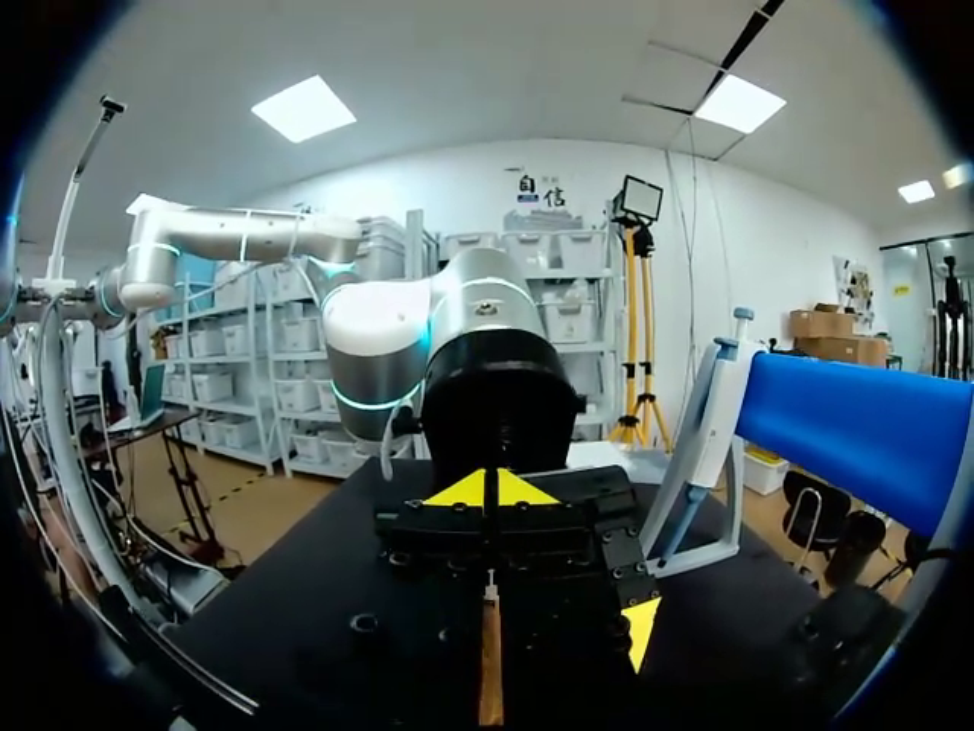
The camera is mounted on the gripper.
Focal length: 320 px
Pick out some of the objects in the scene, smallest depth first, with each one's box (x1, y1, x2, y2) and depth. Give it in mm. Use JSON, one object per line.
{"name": "yellow tripod", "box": [609, 227, 673, 452], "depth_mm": 1613}
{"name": "white storage bin", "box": [540, 280, 595, 344], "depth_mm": 1695}
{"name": "white storage bin", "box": [557, 230, 607, 274], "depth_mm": 1724}
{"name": "white storage bin", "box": [440, 233, 505, 259], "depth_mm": 1770}
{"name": "white storage bin", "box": [502, 233, 563, 276], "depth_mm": 1776}
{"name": "white storage bin", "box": [353, 235, 405, 280], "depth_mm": 1834}
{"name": "white storage bin", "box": [320, 429, 365, 472], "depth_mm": 1918}
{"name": "white storage bin", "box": [275, 379, 320, 413], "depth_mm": 1928}
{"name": "white storage bin", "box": [314, 379, 338, 414], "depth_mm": 1941}
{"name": "white storage bin", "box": [280, 318, 320, 352], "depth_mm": 1955}
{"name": "white storage bin", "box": [292, 433, 329, 464], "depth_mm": 2021}
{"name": "white storage bin", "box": [221, 416, 259, 449], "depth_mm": 2120}

